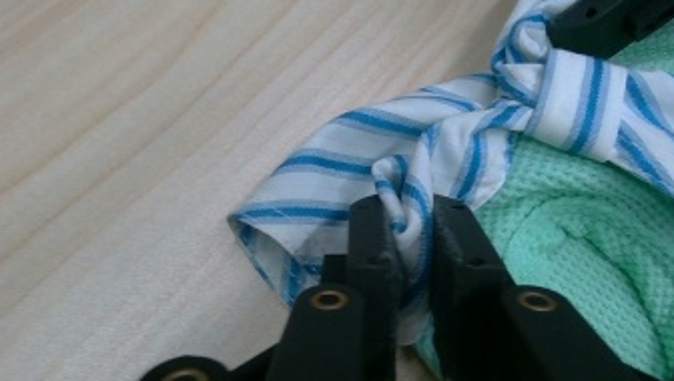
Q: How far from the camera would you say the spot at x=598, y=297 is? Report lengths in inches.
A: Roughly 3.8 in from the viewpoint.
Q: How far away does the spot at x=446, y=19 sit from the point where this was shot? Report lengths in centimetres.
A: Around 15.1 cm.
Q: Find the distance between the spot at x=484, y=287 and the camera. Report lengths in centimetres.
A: Estimated at 6.8 cm.
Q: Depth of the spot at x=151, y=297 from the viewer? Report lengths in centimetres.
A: Close to 10.7 cm.
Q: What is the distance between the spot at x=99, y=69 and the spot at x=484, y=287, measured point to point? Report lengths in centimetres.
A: About 12.4 cm, straight-line.
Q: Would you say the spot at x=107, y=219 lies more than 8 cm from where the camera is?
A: Yes
